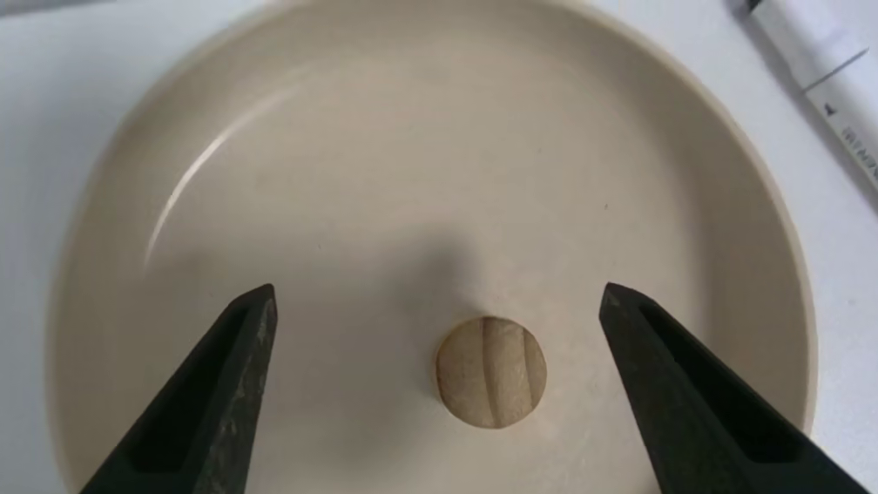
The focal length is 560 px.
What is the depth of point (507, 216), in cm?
18.9
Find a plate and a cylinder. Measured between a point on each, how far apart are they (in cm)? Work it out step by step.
Plate: pixel (361, 131), depth ≈ 18.4 cm
Cylinder: pixel (491, 372), depth ≈ 16.4 cm
Difference in the image plane ≈ 8.6 cm
Depth difference = 18.4 - 16.4 = 2.0 cm
Total distance = sqrt(difference in the image plane^2 + depth difference^2) = sqrt(8.6^2 + 2.0^2) = 8.8 cm
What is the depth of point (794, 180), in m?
0.190
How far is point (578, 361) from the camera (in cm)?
18.2
